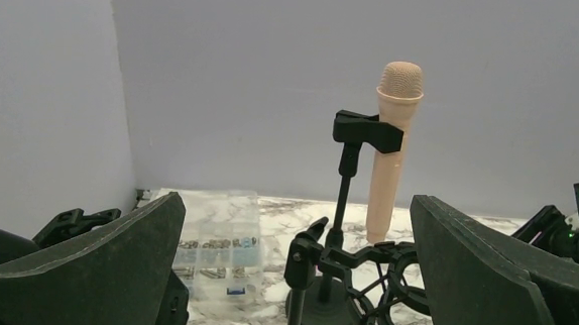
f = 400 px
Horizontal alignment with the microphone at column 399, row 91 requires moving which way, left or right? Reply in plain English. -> To grasp the microphone at column 399, row 91, the jaws have to slide right.
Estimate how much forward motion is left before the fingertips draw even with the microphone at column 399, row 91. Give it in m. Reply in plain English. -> The along-axis distance from the fingertips to the microphone at column 399, row 91 works out to 0.235 m.
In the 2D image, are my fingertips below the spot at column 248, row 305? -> No.
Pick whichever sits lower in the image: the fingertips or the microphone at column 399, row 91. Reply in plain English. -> The fingertips are lower in the image.
